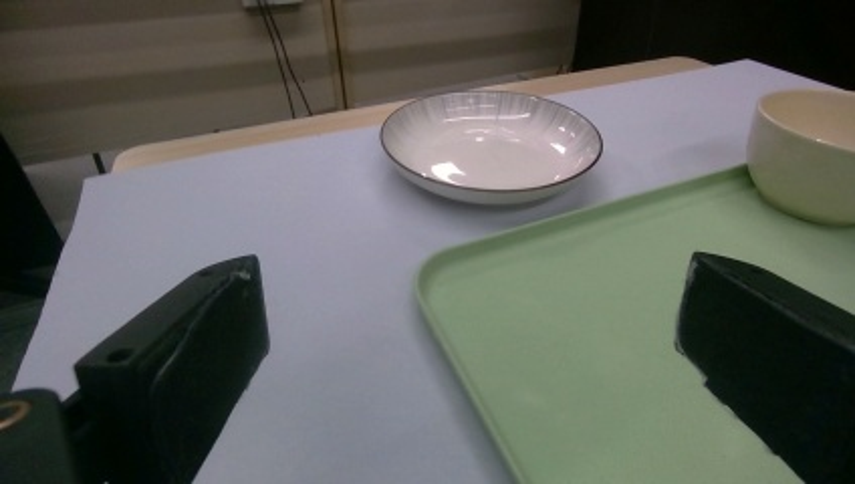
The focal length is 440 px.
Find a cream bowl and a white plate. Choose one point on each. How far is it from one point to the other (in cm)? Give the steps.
Cream bowl: at (797, 180), depth ≈ 29.0 cm
White plate: at (491, 146), depth ≈ 39.9 cm
Difference in the image plane ≈ 19.5 cm
Depth difference = 39.9 - 29.0 = 10.9 cm
Straight-line distance = √(difference in the image plane² + depth difference²) = √(19.5² + 10.9²) = 22.3 cm
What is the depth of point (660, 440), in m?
0.194
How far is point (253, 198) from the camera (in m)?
0.345
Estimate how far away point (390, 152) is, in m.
0.353
